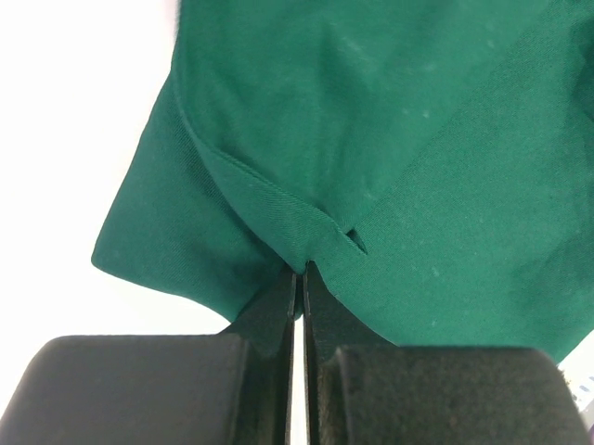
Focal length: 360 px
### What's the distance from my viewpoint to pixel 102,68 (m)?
0.15

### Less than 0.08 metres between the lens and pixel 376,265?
Nope.

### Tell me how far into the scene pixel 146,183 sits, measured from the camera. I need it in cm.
13

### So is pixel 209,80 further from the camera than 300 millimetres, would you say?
Nope.

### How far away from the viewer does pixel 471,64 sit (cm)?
14

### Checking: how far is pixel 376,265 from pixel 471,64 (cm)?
9

